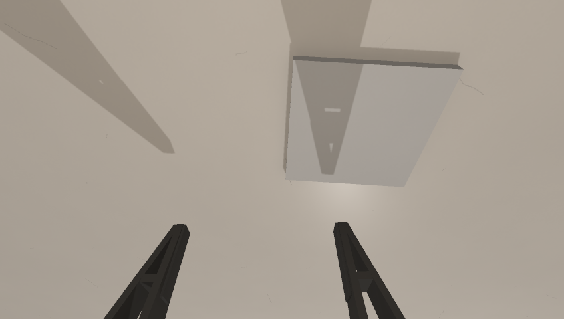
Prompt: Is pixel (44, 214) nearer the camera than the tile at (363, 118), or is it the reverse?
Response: The tile at (363, 118)

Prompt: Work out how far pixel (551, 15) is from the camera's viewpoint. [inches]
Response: 3.0 inches

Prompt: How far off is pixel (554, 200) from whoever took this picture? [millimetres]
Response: 125 millimetres

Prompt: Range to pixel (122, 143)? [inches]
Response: 4.5 inches

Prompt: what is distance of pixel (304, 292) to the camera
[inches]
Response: 8.2 inches

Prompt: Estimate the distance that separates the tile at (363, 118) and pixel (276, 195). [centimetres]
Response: 6.0 centimetres

